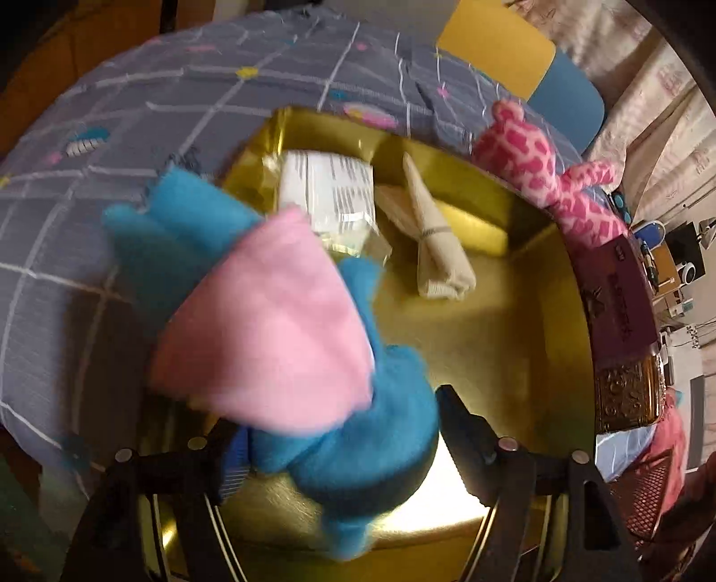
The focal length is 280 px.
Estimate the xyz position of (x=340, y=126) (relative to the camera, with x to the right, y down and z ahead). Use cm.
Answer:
(-0.8, -13.9, 17.2)

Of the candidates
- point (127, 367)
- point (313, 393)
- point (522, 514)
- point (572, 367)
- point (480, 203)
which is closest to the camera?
point (522, 514)

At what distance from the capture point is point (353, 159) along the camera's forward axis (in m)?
0.18

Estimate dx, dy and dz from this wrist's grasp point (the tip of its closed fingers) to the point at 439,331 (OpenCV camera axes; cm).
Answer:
(6.1, -2.1, 5.3)

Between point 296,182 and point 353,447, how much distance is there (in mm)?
142

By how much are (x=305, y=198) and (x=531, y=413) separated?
23.8cm

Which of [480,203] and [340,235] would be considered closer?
[340,235]

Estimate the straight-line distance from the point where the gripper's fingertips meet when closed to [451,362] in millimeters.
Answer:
84

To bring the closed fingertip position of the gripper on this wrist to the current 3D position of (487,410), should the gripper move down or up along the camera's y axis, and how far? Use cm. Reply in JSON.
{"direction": "down", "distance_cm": 3.7}

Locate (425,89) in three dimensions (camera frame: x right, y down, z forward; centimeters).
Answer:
(12.5, -37.7, 34.0)

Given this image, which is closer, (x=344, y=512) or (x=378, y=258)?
(x=344, y=512)

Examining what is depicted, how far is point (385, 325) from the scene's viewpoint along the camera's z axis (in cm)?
17.2

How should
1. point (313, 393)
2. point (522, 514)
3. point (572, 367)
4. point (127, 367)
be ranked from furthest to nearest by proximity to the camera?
point (572, 367) > point (127, 367) > point (313, 393) > point (522, 514)

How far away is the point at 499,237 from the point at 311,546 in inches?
11.77

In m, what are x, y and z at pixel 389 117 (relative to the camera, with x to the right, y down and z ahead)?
(0.045, -0.229, 0.261)

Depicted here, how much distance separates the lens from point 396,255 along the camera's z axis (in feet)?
0.63

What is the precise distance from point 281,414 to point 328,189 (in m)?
0.14

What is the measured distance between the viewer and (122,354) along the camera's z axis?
4.54 inches

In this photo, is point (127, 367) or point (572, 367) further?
point (572, 367)

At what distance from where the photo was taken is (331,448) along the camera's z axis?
8.1 centimetres

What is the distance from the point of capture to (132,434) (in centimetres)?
10.4

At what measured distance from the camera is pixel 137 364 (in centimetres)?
11.8

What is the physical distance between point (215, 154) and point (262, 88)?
13.5 centimetres

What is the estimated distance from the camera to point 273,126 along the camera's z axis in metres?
0.15

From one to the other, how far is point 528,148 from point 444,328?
18.3 centimetres

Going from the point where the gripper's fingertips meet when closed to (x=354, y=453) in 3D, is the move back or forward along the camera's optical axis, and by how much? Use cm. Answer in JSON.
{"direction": "back", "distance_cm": 5.0}

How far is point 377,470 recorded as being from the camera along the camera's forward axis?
79mm
